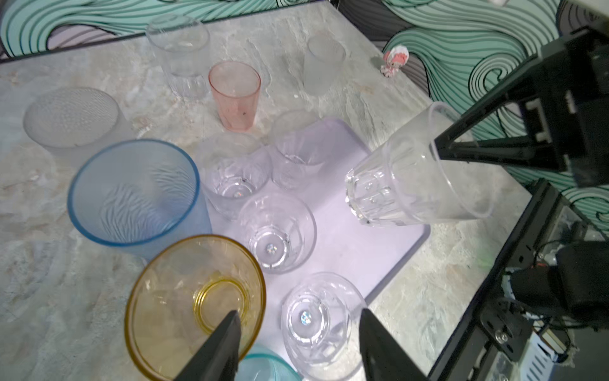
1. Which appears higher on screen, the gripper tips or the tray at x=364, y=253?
the tray at x=364, y=253
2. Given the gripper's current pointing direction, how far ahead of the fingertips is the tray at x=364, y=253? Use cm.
19.2 cm
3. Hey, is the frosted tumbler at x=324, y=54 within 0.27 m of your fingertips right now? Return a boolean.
false
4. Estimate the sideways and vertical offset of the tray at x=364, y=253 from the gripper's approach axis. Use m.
right by 0.101 m and down by 0.131 m
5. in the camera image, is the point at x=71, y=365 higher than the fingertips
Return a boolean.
false
